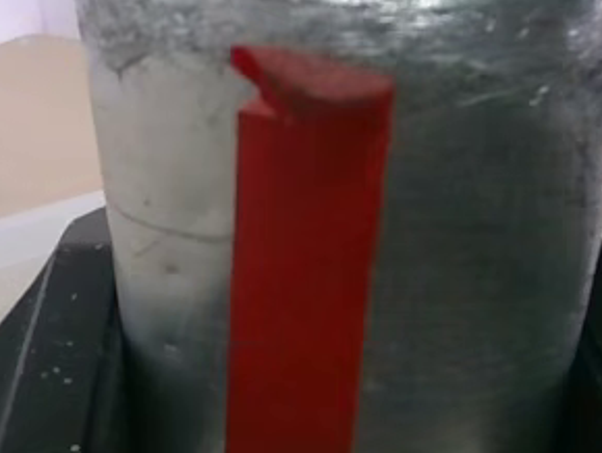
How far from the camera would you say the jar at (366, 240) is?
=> 57 mm
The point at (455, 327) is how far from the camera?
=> 61 mm
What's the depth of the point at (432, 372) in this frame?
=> 62 mm
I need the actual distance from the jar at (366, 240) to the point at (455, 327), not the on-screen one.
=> 10 mm
